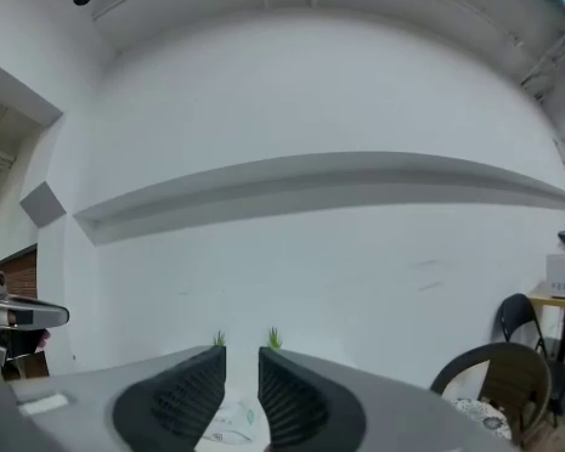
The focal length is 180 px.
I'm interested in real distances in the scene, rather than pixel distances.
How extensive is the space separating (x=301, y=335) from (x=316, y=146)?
714mm

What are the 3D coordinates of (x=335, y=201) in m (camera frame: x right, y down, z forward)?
(0.227, -0.107, 0.795)

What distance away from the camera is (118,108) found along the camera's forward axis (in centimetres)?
74.5

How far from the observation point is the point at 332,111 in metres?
0.722

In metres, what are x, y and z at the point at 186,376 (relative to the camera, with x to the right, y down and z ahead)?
(-0.040, 0.067, 0.057)

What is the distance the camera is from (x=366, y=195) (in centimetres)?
81.1

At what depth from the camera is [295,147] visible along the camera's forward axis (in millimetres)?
664

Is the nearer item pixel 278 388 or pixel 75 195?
pixel 278 388

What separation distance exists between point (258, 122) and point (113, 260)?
963mm

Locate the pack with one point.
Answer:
[231, 421]

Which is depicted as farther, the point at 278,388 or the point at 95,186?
the point at 95,186

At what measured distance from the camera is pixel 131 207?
733mm

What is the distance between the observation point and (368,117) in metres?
0.725

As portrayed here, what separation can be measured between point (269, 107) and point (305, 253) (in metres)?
0.612

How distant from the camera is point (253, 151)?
0.655 m

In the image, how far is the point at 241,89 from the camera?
0.749 meters

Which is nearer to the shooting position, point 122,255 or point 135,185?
point 135,185

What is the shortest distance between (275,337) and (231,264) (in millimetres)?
338
